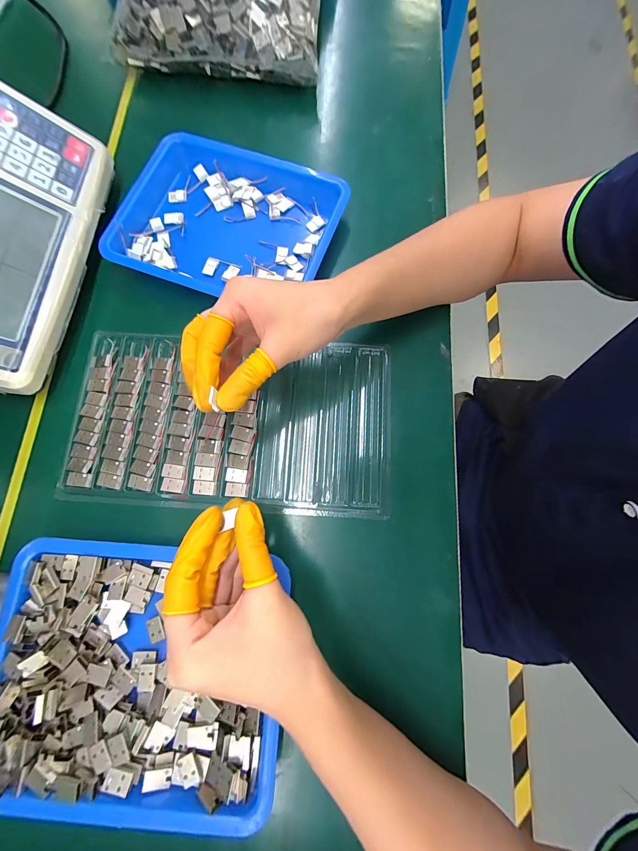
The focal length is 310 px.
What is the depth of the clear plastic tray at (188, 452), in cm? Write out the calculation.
Endpoints: (75, 417), (388, 432)
True size ≈ 29.1 cm
Apparent size = √((388 − 75)² + (432 − 417)²) = 313 px
Depth = focal length × true size / apparent size = 310 × 29.1 / 313 = 28.8 cm
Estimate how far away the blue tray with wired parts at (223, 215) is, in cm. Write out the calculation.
Endpoints: (130, 188), (325, 254)
True size ≈ 21.1 cm
Apparent size = √((325 − 130)² + (254 − 188)²) = 206 px
Depth = focal length × true size / apparent size = 310 × 21.1 / 206 = 31.8 cm
